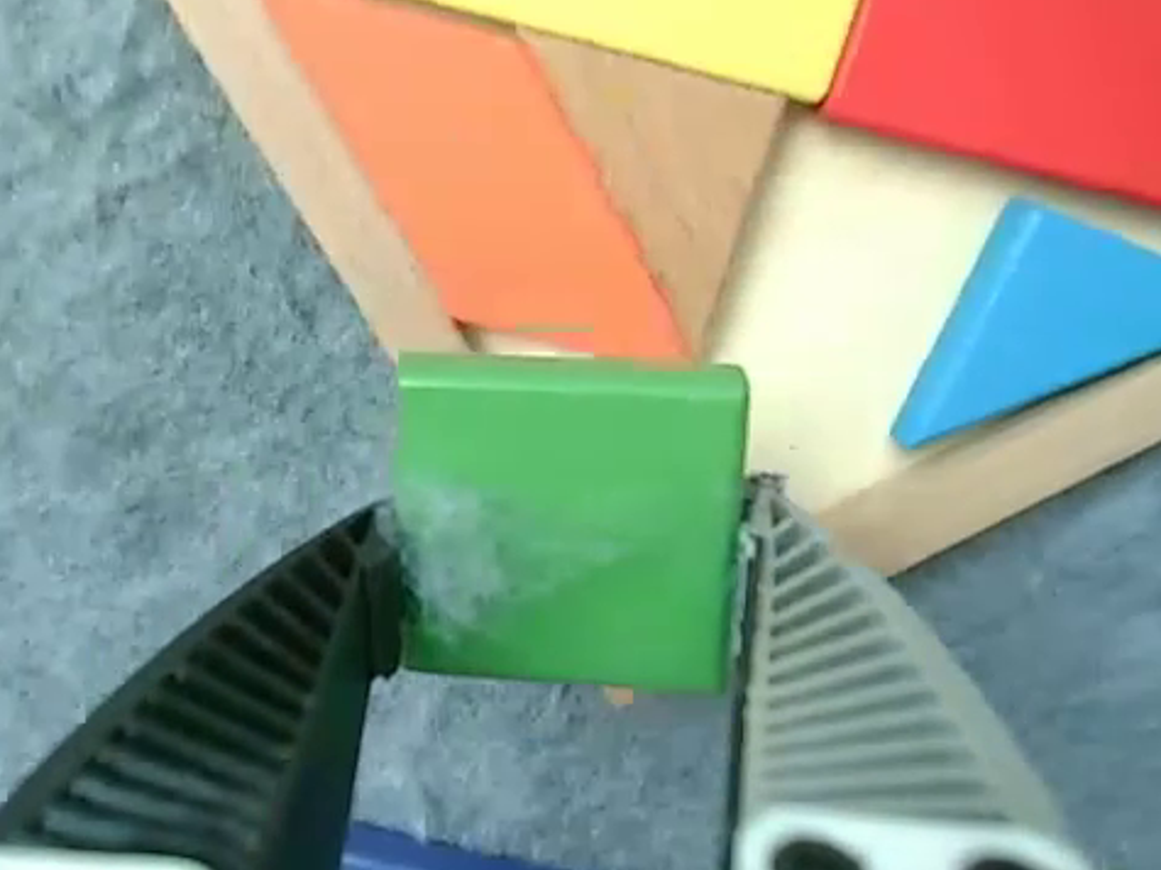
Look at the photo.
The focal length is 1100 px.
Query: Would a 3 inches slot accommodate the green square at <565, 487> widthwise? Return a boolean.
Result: true
